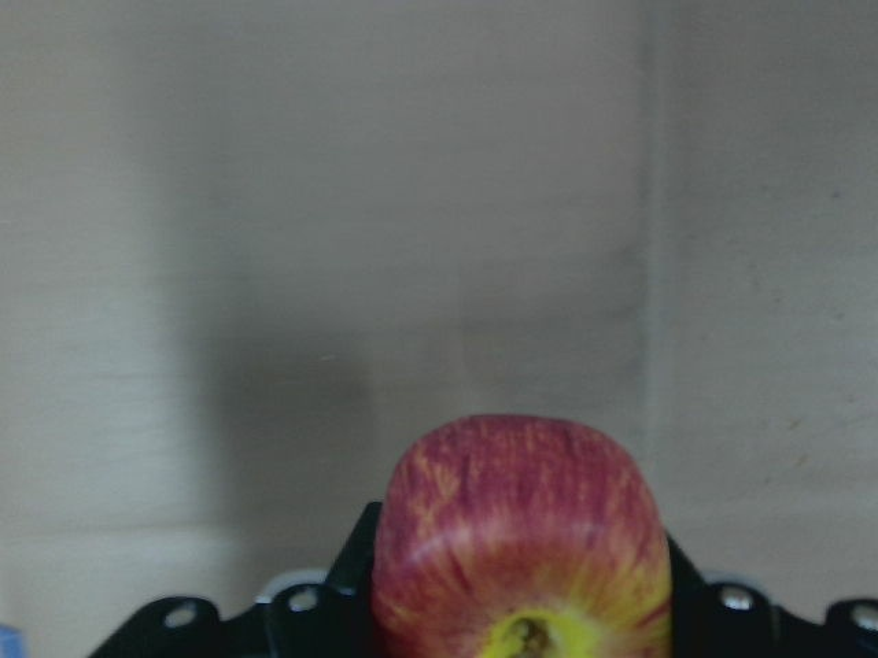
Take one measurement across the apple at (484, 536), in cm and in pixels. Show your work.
Physical size ≈ 5.4 cm
Edge pixels: (376, 536), (666, 536)
Apparent size = 666 − 376 = 290 px
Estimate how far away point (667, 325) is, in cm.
19.2
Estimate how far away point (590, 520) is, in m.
0.108
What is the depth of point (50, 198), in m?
0.179
